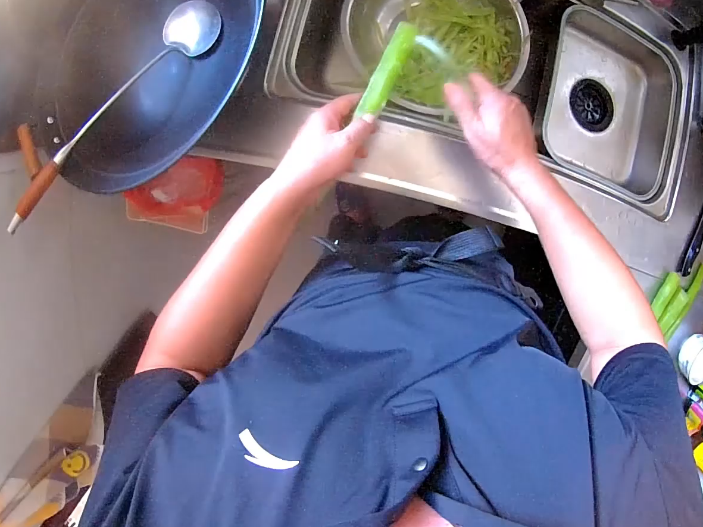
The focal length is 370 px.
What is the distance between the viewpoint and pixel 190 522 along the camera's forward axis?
0.147 m

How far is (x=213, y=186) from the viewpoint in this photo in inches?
26.19

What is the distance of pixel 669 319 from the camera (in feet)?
1.652

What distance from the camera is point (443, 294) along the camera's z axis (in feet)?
0.948

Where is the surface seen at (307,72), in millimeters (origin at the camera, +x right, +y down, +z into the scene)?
(-99, -425, 730)

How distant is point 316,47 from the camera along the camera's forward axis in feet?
2.196

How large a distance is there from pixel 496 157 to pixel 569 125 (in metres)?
0.397

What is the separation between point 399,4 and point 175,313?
694 mm

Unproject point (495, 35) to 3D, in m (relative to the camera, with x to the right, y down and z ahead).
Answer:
(0.280, -0.450, 0.576)

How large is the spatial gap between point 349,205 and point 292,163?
3.077 ft

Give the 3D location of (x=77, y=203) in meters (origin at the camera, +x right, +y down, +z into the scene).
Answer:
(-0.553, -0.126, 0.579)

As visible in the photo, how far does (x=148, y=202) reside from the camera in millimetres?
702

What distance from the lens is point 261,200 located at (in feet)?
1.111

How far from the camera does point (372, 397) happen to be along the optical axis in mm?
223

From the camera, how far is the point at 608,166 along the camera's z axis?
585mm
